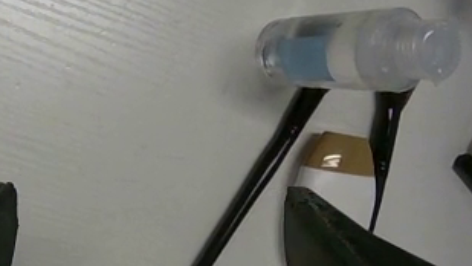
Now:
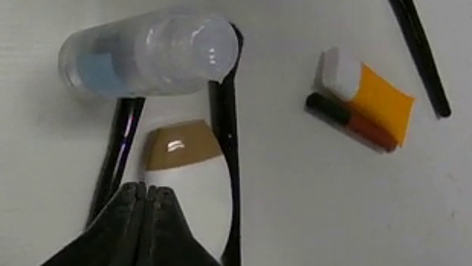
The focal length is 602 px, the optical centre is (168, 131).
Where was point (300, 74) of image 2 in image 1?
[457, 132]
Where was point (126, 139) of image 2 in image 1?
[293, 131]
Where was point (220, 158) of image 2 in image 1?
[371, 179]
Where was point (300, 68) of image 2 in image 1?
[459, 125]
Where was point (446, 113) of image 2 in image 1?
out of view
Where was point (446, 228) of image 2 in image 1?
out of view
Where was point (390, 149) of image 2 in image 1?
out of view
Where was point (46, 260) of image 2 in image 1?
on the gripper
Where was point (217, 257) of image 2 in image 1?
on the gripper
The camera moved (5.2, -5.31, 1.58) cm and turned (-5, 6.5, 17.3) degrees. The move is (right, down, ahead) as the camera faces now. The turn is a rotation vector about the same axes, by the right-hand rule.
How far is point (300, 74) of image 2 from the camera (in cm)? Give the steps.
In image 1: (457, 132)
Lens distortion: small
Corrected for the turn = (457, 132) rotated by (5, -6.5, -17.3) degrees = (360, 8)
Parallax in y = 8 - 74 = -66 px
Pixels from centre = 8 - 131 = -123 px
Depth = (focal length · move down - pixels from centre · move ahead) / parallax = (602 · (-5.31) - (-123) · 1.58) / (-66) = (-3196.62 - (-194.34)) / (-66) = -3002.28 / (-66) = 45.5 cm
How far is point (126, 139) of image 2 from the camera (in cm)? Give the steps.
In image 1: (293, 131)
Lens distortion: small
Corrected for the turn = (293, 131) rotated by (5, -6.5, -17.3) degrees = (211, 53)
Parallax in y = 53 - 139 = -86 px
Pixels from centre = 53 - 131 = -78 px
Depth = (focal length · move down - pixels from centre · move ahead) / parallax = (602 · (-5.31) - (-78) · 1.58) / (-86) = (-3196.62 - (-123.24)) / (-86) = -3073.38 / (-86) = 35.7 cm
